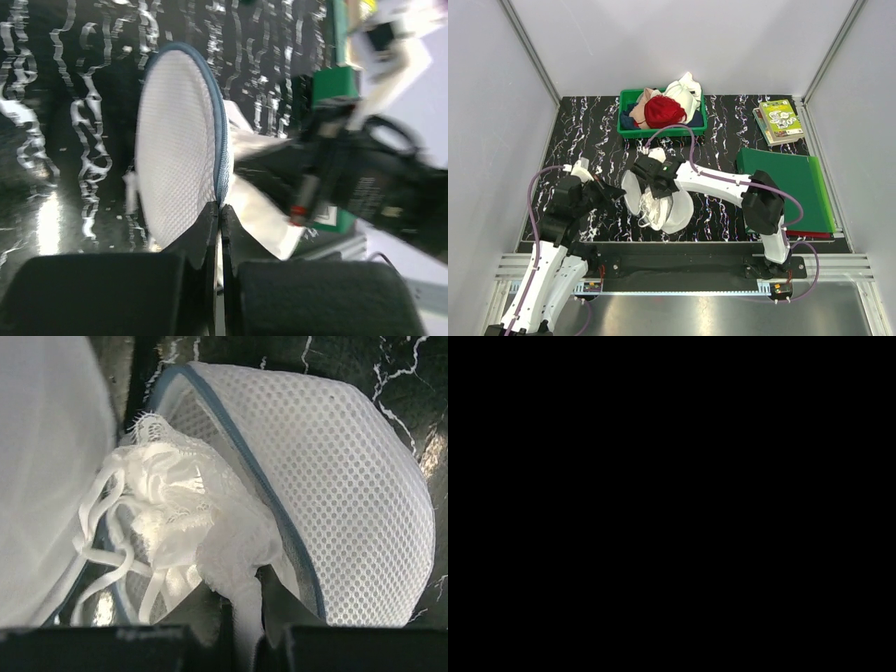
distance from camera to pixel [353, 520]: 18.6 cm.
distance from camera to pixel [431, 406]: 19.6 cm.
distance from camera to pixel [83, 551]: 21.7 cm.
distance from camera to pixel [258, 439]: 17.8 cm.
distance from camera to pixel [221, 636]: 7.4 cm.
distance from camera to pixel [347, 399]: 17.7 cm.
